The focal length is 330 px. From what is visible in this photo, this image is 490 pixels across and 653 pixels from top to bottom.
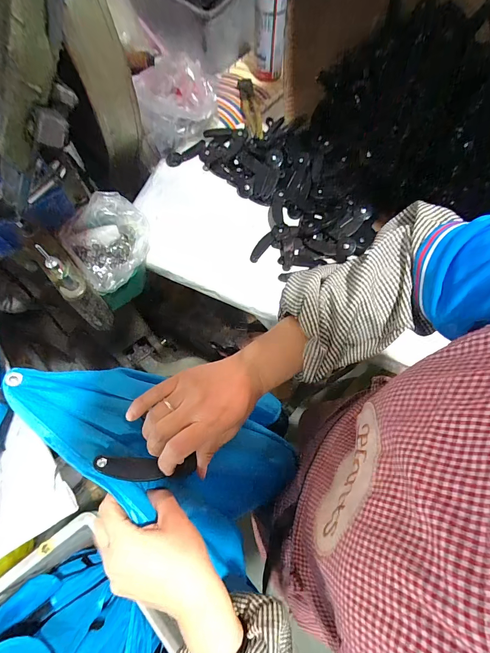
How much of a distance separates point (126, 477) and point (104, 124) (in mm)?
575

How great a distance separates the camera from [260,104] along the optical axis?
30.60 inches

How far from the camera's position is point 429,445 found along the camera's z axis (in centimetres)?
19.4

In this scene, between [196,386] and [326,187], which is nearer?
[196,386]

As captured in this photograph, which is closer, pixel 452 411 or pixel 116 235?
pixel 452 411

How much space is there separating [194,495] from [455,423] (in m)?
0.251

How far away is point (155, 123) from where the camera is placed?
25.98 inches

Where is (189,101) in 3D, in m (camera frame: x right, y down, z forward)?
(-0.098, -0.381, 0.641)

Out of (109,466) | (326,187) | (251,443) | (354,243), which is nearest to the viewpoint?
(109,466)

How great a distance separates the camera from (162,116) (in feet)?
2.146

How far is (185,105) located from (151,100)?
6.2 centimetres

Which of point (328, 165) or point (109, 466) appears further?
point (328, 165)

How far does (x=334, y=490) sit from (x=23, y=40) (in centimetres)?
40.4

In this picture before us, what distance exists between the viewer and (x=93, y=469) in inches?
11.27

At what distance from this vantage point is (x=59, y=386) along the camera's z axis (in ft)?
1.046

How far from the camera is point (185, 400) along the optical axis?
285 mm

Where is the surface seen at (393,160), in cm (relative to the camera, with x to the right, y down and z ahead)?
(28.3, -30.4, 68.8)

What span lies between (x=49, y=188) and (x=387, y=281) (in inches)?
18.36

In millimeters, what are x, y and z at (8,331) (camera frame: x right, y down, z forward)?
(-885, 37, 1231)

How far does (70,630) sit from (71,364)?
3.055 ft

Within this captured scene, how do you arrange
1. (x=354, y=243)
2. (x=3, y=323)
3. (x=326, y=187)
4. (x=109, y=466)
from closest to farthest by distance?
(x=109, y=466)
(x=354, y=243)
(x=326, y=187)
(x=3, y=323)

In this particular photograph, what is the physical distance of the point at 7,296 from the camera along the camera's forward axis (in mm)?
1251

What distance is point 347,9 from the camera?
0.547 meters
